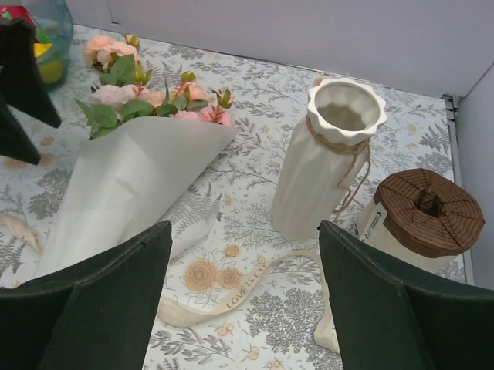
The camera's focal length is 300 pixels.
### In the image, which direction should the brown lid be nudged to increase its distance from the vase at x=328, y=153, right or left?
Right

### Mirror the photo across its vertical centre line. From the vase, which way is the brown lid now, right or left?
Left

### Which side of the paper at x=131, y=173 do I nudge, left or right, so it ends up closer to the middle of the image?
Left

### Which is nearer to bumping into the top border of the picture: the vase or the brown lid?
The vase

